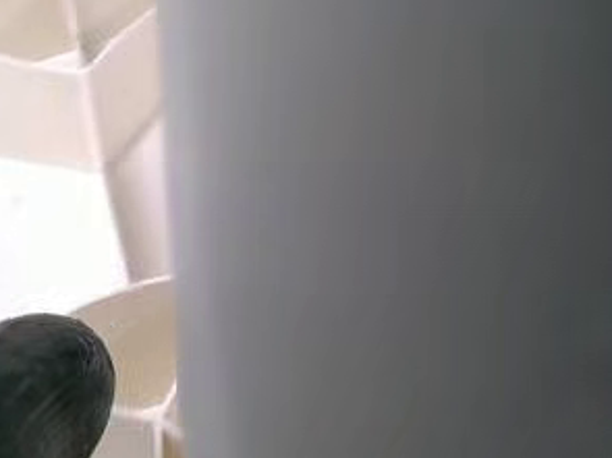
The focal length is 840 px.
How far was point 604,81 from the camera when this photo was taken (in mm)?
47

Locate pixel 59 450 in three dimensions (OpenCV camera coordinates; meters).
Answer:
(-0.023, 0.020, 0.075)

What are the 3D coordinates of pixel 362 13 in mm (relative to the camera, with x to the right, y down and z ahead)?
(4, -14, 54)

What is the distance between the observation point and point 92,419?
0.270 ft

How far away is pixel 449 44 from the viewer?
52 mm

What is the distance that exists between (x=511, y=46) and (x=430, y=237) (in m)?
0.013

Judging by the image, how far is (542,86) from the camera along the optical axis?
0.160 feet

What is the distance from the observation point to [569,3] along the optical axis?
48 millimetres

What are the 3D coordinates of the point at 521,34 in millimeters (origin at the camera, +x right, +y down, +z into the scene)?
(12, -11, 49)

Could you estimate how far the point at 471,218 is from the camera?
53mm

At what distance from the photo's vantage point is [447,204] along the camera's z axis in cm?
5.4

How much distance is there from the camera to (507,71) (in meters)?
0.050

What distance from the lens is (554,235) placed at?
0.167ft
